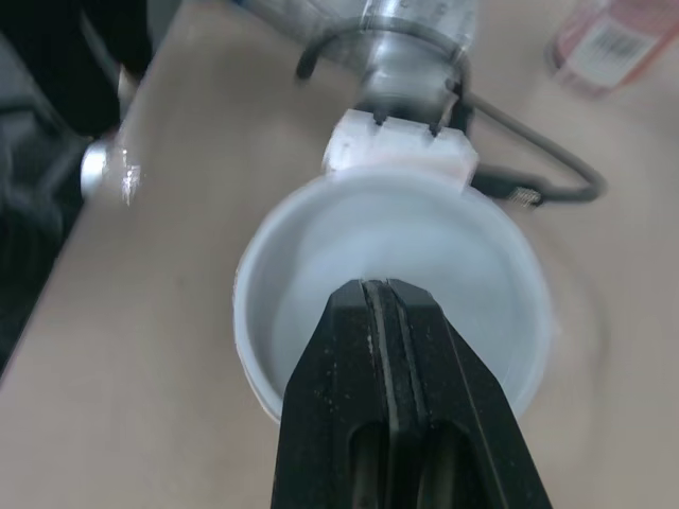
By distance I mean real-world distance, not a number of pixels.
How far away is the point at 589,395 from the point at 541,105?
0.195 m

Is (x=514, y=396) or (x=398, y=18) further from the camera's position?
(x=398, y=18)

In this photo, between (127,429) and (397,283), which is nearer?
(397,283)

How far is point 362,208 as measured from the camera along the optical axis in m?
0.102

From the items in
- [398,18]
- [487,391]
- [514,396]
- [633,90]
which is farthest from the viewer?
[633,90]

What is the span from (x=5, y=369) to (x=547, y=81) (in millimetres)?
386

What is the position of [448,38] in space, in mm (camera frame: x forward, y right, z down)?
(189, 49, -101)

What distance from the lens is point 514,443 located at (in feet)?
0.183

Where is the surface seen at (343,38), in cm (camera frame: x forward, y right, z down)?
(21.2, 0.0, -11.3)

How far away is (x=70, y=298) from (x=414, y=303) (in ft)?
0.746

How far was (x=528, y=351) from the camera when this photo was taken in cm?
8.8

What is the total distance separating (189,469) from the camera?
0.671 feet

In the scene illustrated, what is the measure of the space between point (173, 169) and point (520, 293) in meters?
0.231

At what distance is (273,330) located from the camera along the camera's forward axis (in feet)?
0.323

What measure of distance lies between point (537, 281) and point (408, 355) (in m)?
0.042

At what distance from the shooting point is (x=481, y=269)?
0.100 m

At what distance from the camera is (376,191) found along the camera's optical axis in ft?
0.328

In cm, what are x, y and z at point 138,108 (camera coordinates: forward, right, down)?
(27.3, -13.6, -10.0)

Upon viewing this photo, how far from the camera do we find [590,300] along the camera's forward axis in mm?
246

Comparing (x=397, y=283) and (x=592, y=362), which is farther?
(x=592, y=362)

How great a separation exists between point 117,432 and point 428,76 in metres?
0.233

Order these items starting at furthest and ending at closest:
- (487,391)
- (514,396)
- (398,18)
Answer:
1. (398,18)
2. (514,396)
3. (487,391)

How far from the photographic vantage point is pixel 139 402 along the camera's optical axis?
0.701ft
